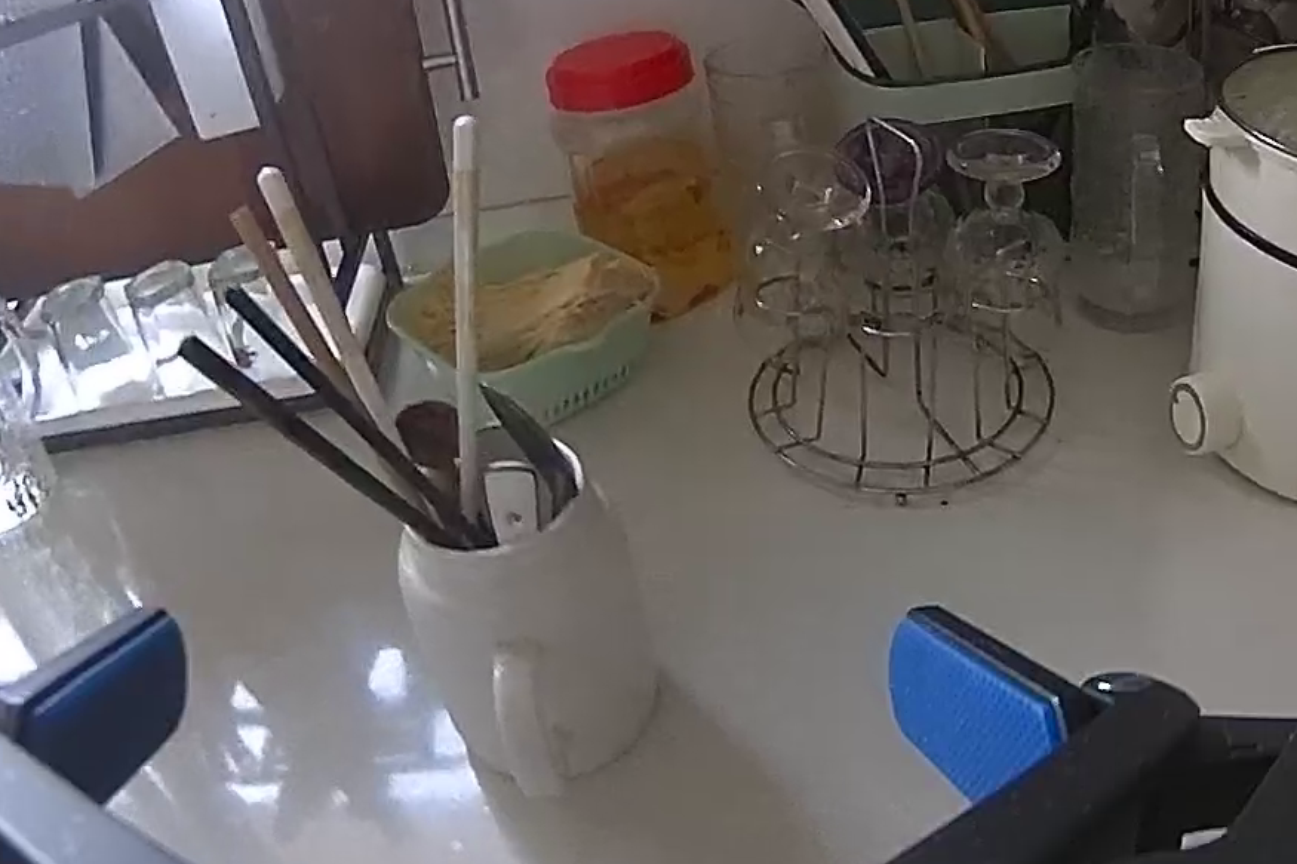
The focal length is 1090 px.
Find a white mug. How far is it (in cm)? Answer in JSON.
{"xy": [534, 645], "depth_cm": 37.2}
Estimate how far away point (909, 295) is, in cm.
57.6
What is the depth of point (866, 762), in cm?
39.4
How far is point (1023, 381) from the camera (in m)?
0.561
